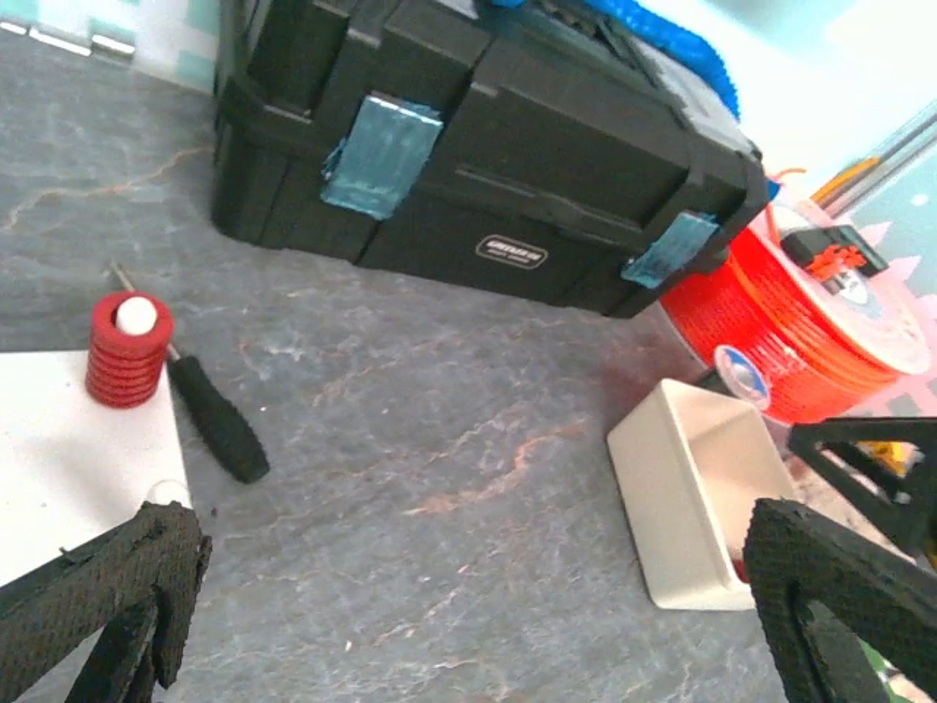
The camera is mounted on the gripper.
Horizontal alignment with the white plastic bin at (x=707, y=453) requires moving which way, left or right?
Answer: Right
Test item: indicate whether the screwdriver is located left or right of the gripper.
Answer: Left
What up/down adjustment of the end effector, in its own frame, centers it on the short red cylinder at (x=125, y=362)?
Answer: Down by 1.3 inches
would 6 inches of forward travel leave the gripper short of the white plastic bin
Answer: Yes
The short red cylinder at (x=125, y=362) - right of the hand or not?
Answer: No
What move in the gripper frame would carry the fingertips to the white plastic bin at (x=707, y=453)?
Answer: Right by 7.3 inches / down by 7.9 inches / forward by 12.5 inches
